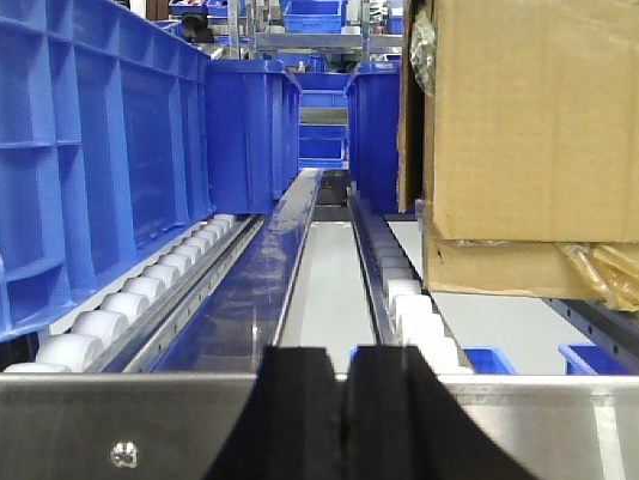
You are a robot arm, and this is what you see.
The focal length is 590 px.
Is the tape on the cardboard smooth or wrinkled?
The clear tape looks wrinkled and partly loose.
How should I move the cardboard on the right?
Support it from underneath or hold both sides, and avoid pulling on the loose tape.
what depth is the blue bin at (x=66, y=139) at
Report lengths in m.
About 0.294m.
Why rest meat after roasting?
Resting lets the juices settle, so less runs out when you slice it.
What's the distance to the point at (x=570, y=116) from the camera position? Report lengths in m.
About 0.321m from the camera.
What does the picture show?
Blue plastic bins and brown cardboard sit on a metal rack fitted with rows of white rollers, with a dark gripper at the bottom edge.
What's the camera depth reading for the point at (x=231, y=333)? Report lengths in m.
0.292m, roughly.
